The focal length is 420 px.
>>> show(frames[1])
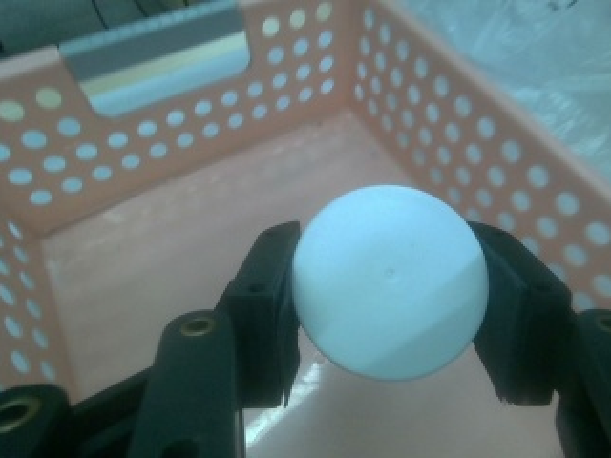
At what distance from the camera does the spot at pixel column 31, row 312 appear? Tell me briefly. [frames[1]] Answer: Depth: 19.2 centimeters.
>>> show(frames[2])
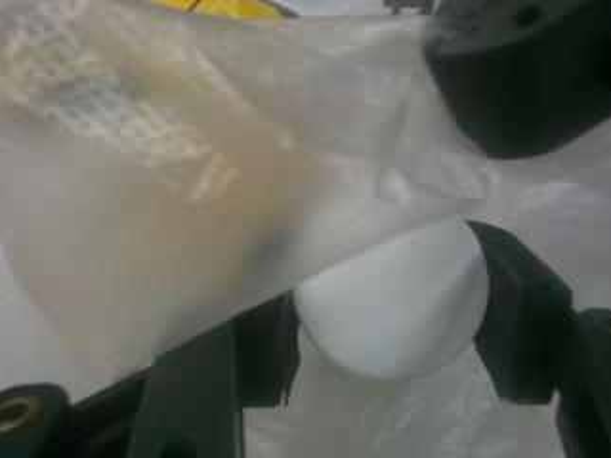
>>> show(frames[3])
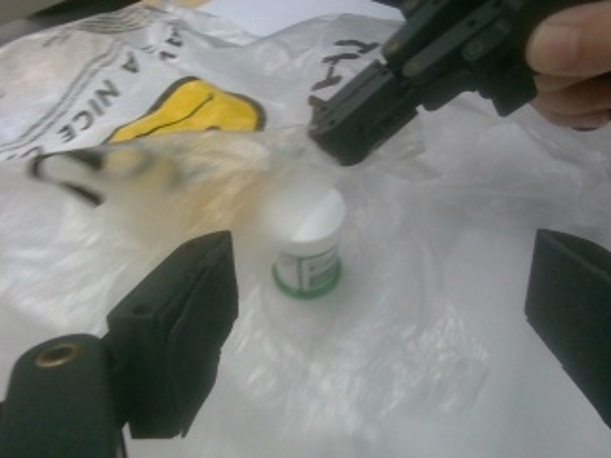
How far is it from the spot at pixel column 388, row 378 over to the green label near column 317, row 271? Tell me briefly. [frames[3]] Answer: Best guess: 6.4 centimeters.
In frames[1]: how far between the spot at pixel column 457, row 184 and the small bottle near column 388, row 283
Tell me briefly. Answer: Approximately 14.0 centimeters.
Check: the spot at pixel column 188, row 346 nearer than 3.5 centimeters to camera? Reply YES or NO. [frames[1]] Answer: NO
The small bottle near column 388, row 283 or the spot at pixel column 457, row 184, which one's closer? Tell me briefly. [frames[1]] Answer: Pretty sure it's the small bottle near column 388, row 283.
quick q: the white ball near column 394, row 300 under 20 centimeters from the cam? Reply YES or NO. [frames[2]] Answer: YES
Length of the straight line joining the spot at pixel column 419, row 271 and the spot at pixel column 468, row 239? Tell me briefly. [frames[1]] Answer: It comes to 1.3 centimeters.
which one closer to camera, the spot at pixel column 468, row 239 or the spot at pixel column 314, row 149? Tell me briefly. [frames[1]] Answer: It looks like the spot at pixel column 468, row 239 is nearer.
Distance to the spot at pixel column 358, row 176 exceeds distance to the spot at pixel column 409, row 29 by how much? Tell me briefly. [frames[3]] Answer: Close to 13.9 centimeters.
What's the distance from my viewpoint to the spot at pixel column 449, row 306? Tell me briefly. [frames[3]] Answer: The spot at pixel column 449, row 306 sits about 22.5 centimeters away.
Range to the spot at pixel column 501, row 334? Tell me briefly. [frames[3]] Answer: Roughly 21.3 centimeters.
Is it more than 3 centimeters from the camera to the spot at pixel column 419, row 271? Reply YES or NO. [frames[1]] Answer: YES
